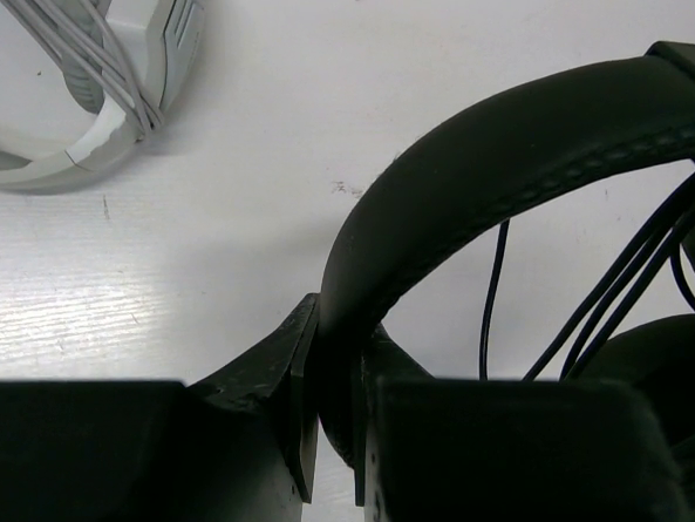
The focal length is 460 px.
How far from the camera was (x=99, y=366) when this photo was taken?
0.990ft

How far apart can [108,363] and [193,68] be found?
0.21 meters

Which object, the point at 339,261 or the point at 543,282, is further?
the point at 543,282

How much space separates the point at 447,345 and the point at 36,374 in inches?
11.69

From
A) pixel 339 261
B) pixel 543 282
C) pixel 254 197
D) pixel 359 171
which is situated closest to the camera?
pixel 339 261

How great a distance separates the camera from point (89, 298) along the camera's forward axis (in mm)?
303

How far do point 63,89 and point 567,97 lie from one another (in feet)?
1.08

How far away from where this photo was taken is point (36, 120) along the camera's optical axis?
0.30m

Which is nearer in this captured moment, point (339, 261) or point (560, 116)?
point (560, 116)

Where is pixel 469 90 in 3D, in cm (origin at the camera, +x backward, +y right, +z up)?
(-41.7, 11.2, 15.6)

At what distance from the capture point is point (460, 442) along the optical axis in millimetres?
34

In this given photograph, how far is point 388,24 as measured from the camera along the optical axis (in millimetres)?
394

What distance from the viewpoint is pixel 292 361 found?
92 millimetres

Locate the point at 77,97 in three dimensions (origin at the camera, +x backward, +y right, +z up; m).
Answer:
(-0.268, -0.157, 0.095)

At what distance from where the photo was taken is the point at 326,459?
13.72 inches

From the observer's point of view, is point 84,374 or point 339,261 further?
point 84,374

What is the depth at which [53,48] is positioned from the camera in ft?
1.00

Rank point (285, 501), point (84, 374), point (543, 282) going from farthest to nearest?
1. point (543, 282)
2. point (84, 374)
3. point (285, 501)

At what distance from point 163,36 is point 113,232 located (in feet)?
0.43

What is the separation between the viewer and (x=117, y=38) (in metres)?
0.24

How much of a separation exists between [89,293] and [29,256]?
42 millimetres

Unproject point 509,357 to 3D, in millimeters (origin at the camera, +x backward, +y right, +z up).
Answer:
(-411, 146, -86)

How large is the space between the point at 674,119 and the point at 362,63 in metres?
0.34
